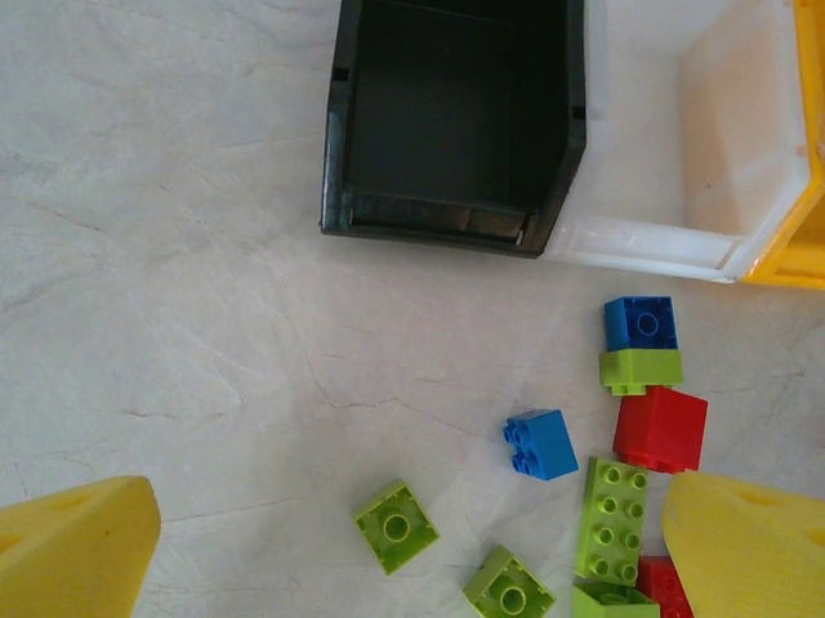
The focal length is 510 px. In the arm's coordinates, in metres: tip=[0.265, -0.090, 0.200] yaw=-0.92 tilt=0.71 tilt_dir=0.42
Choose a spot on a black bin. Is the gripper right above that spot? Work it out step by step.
Black bin: at (438, 219)
Spot straight below the gripper: (342, 454)
Offset right in the image ≈ 0.044 m
Offset up in the image ≈ 0.117 m
Image right, in the arm's axes = (cos(yaw), sin(yaw)) = (cos(-0.92), sin(-0.92)) = (0.606, -0.796)
Image up, in the arm's axes = (-sin(yaw), cos(yaw)) = (0.796, 0.606)
Move = offset right · image right + offset up · image up = 0.044 · (0.606, -0.796) + 0.117 · (0.796, 0.606) = (0.120, 0.036) m
Goal = tip + move = (0.265, -0.090) + (0.120, 0.036) = (0.385, -0.054) m
Length of the move = √(0.120² + 0.036²) = 0.125 m
Lined up (within 0.02 m)? 0.125 ≥ 0.02, so no
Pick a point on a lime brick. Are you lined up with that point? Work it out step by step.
Lime brick: at (396, 525)
Spot straight below the gripper: (342, 454)
Offset right in the image ≈ 0.027 m
Offset up in the image ≈ -0.034 m
Image right, in the arm's axes = (cos(yaw), sin(yaw)) = (cos(-0.92), sin(-0.92)) = (0.606, -0.796)
Image up, in the arm's axes = (-sin(yaw), cos(yaw)) = (0.796, 0.606)
Move = offset right · image right + offset up · image up = 0.027 · (0.606, -0.796) + (-0.034) · (0.796, 0.606) = (-0.011, -0.042) m
Goal = tip + move = (0.265, -0.090) + (-0.011, -0.042) = (0.254, -0.132) m
Length of the move = √((-0.011)² + (-0.042)²) = 0.043 m
Lined up (within 0.02 m)? 0.043 ≥ 0.02, so no
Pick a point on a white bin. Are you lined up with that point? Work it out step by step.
White bin: at (645, 245)
Spot straight below the gripper: (342, 454)
Offset right in the image ≈ 0.158 m
Offset up in the image ≈ 0.108 m
Image right, in the arm's axes = (cos(yaw), sin(yaw)) = (cos(-0.92), sin(-0.92)) = (0.606, -0.796)
Image up, in the arm's axes = (-sin(yaw), cos(yaw)) = (0.796, 0.606)
Move = offset right · image right + offset up · image up = 0.158 · (0.606, -0.796) + 0.108 · (0.796, 0.606) = (0.182, -0.060) m
Goal = tip + move = (0.265, -0.090) + (0.182, -0.060) = (0.447, -0.150) m
Length of the move = √(0.182² + (-0.060)²) = 0.192 m
Lined up (within 0.02 m)? 0.192 ≥ 0.02, so no
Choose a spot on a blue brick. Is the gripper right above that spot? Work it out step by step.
Blue brick: at (540, 444)
Spot straight below the gripper: (342, 454)
Offset right in the image ≈ 0.097 m
Offset up in the image ≈ 0.004 m
Image right, in the arm's axes = (cos(yaw), sin(yaw)) = (cos(-0.92), sin(-0.92)) = (0.606, -0.796)
Image up, in the arm's axes = (-sin(yaw), cos(yaw)) = (0.796, 0.606)
Move = offset right · image right + offset up · image up = 0.097 · (0.606, -0.796) + 0.004 · (0.796, 0.606) = (0.062, -0.075) m
Goal = tip + move = (0.265, -0.090) + (0.062, -0.075) = (0.327, -0.165) m
Length of the move = √(0.062² + (-0.075)²) = 0.097 m
Lined up (within 0.02 m)? 0.097 ≥ 0.02, so no
